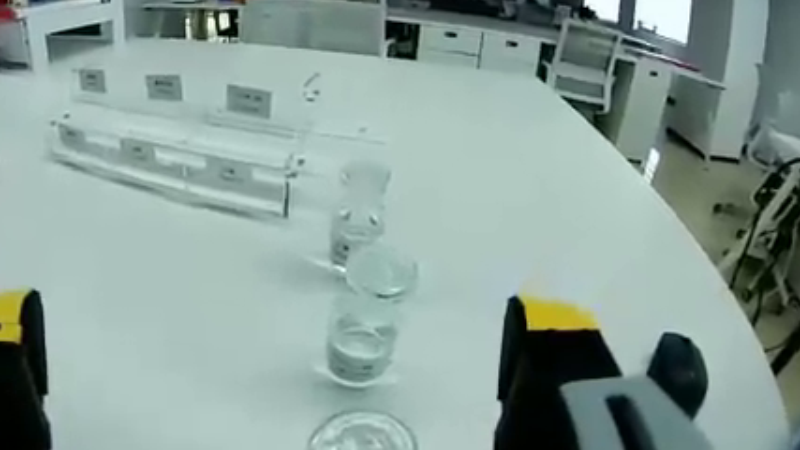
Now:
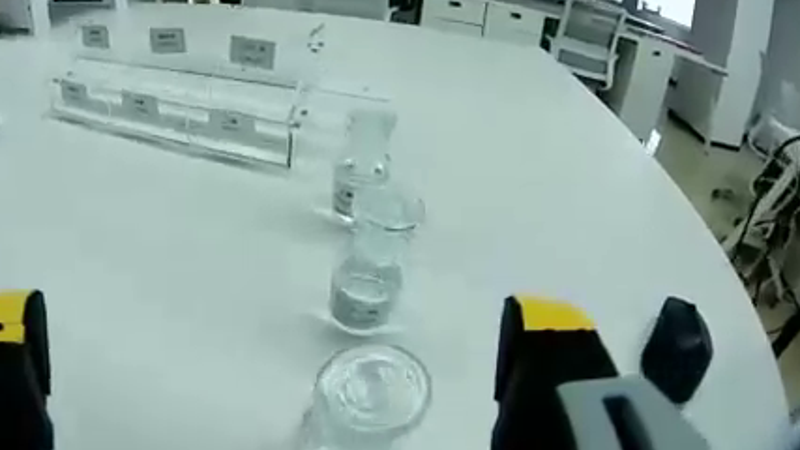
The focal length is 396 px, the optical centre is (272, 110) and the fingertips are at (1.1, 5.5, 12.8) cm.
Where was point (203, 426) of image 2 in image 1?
out of view
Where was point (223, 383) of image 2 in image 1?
[220, 434]
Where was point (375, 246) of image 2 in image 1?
[369, 308]
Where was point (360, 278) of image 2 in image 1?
[356, 332]
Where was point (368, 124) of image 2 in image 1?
[363, 179]
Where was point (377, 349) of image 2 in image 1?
[369, 415]
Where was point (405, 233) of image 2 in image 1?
[398, 297]
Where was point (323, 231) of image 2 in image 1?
[319, 281]
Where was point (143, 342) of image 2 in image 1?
[141, 390]
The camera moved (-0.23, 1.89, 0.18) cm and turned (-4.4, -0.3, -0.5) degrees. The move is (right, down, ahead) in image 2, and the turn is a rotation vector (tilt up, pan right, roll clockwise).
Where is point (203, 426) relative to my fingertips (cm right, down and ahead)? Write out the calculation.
In image 1: out of view, so can't triangulate
Estimated depth ≈ 15.5 cm
Right of the camera ≈ -3.6 cm
Down from the camera ≈ 16.5 cm
Offset = (right, down, depth) − fingertips = (-3.6, 16.5, 15.5) − (1.1, 5.5, 12.8) = (-4.7, 11.0, 2.7) cm
Would the fingertips close on that exact spot? no
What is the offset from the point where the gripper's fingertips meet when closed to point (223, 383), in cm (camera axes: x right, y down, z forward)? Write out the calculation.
In image 1: (220, 434)
Lens distortion: too large to triangulate
Estimated depth ≈ 18.2 cm
Right of the camera ≈ -2.7 cm
Down from the camera ≈ 15.3 cm
Offset = (right, down, depth) − fingertips = (-2.7, 15.3, 18.2) − (1.1, 5.5, 12.8) = (-3.8, 9.8, 5.4) cm
Would the fingertips close on that exact spot? no
